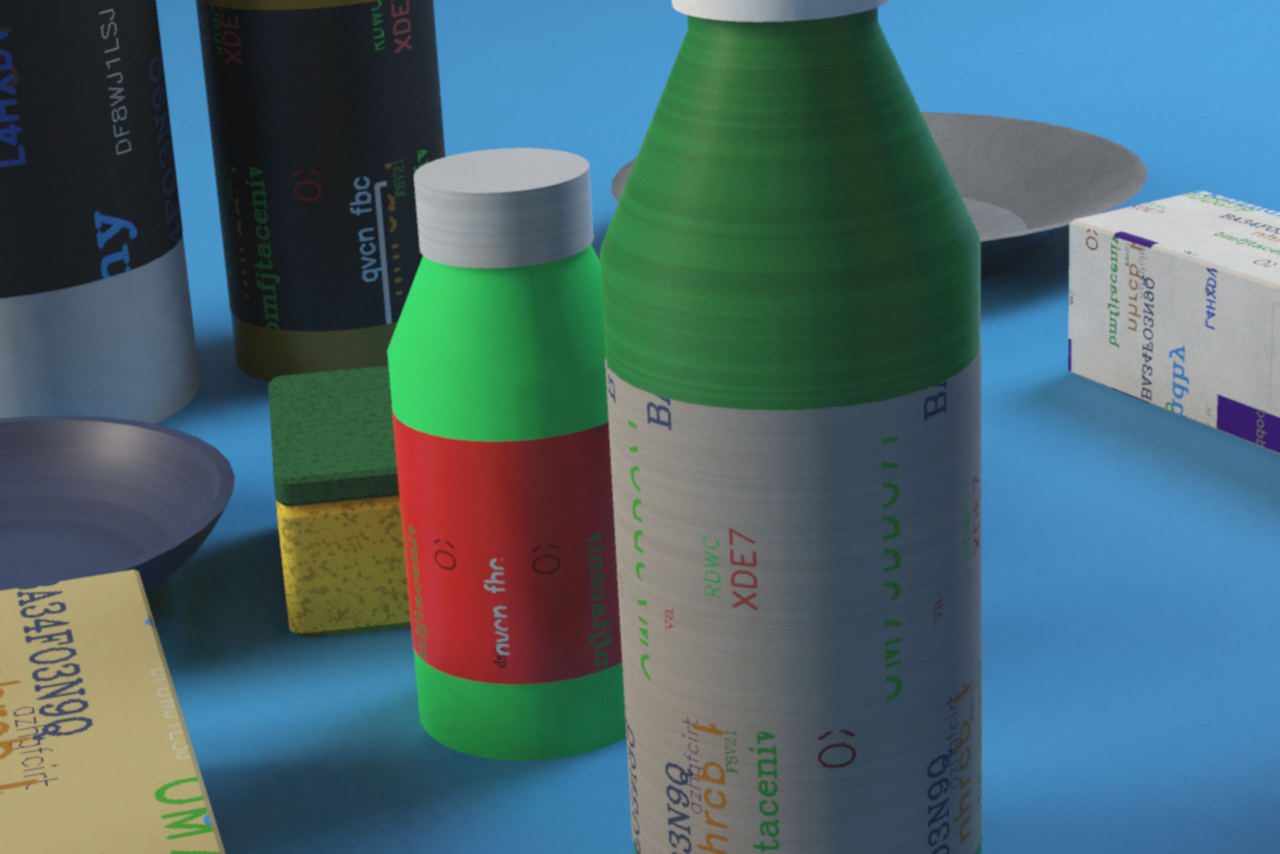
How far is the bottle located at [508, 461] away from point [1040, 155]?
About 37.8 cm.
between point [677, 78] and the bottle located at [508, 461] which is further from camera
The bottle located at [508, 461].
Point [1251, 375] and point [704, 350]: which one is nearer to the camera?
Point [704, 350].
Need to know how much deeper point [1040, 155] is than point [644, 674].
About 39.8 cm.
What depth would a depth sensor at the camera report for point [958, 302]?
About 34.1 cm.
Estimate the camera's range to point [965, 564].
About 35.6 cm.
